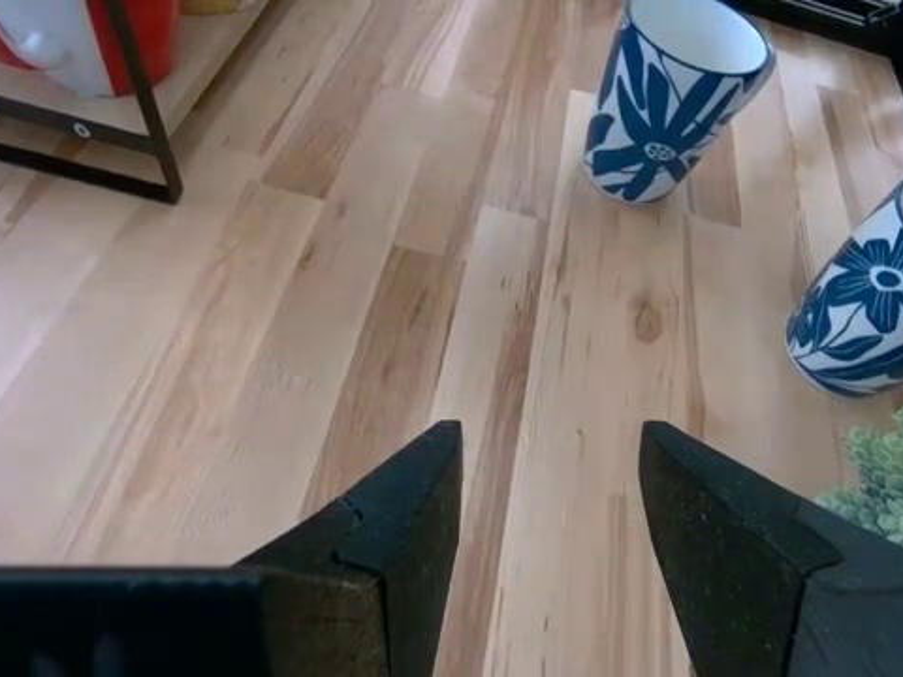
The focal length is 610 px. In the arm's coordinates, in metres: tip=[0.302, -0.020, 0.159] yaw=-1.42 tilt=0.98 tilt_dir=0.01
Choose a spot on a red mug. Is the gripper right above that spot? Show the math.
Red mug: at (51, 36)
Going straight down, the gripper lands at: (446, 629)
Error right in the picture ≈ -0.190 m
Error up in the picture ≈ 0.203 m
Picture right, in the arm's axes = (cos(yaw), sin(yaw)) = (cos(-1.42), sin(-1.42)) = (0.150, -0.989)
Picture up, in the arm's axes = (-sin(yaw), cos(yaw)) = (0.989, 0.150)
Move = error right × picture right + error up × picture up = -0.190 × (0.150, -0.989) + 0.203 × (0.989, 0.150) = (0.172, 0.218) m
Goal = tip + move = (0.302, -0.020) + (0.172, 0.218) = (0.474, 0.198) m
Distance to move = √(0.172² + 0.218²) = 0.278 m
Lined up (within 0.02 m)? 0.278 ≥ 0.02, so no
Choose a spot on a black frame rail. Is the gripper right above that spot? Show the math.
Black frame rail: at (151, 141)
Going straight down, the gripper lands at: (446, 629)
Error right in the picture ≈ -0.162 m
Error up in the picture ≈ 0.203 m
Picture right, in the arm's axes = (cos(yaw), sin(yaw)) = (cos(-1.42), sin(-1.42)) = (0.150, -0.989)
Picture up, in the arm's axes = (-sin(yaw), cos(yaw)) = (0.989, 0.150)
Move = error right × picture right + error up × picture up = -0.162 × (0.150, -0.989) + 0.203 × (0.989, 0.150) = (0.176, 0.191) m
Goal = tip + move = (0.302, -0.020) + (0.176, 0.191) = (0.478, 0.171) m
Distance to move = √(0.176² + 0.191²) = 0.260 m
Lined up (within 0.02 m)? 0.260 ≥ 0.02, so no
